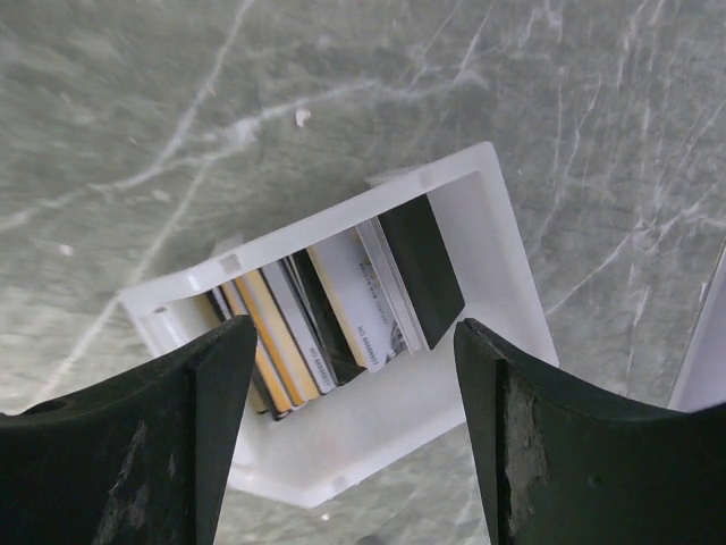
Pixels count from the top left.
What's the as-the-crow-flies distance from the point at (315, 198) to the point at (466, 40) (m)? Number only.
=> 0.132
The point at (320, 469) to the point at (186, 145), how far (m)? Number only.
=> 0.177
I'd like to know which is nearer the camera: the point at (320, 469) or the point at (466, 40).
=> point at (320, 469)
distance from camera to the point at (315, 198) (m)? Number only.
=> 0.257
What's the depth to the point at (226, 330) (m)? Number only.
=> 0.128
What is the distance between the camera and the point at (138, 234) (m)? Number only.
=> 0.235
